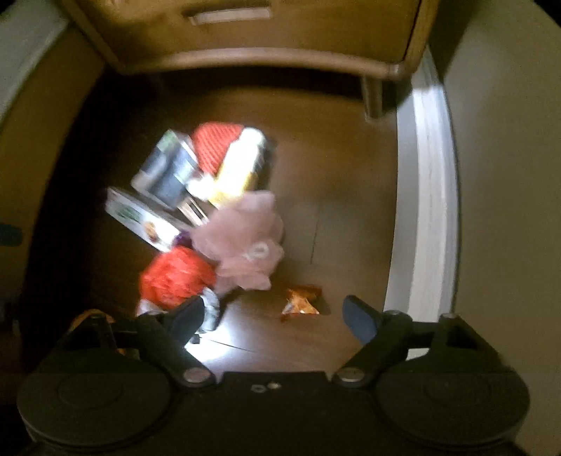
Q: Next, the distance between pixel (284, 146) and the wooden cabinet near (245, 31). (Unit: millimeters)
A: Close to 209 mm.
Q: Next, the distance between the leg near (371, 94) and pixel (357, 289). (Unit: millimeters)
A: Close to 309 mm.
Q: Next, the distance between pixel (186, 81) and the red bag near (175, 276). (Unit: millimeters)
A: Close to 414 mm.
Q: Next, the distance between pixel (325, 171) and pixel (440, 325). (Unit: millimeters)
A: Close to 365 mm.
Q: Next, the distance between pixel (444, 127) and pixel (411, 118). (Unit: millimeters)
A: Close to 63 mm.
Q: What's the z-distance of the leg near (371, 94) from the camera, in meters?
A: Roughly 0.340 m from the viewpoint.
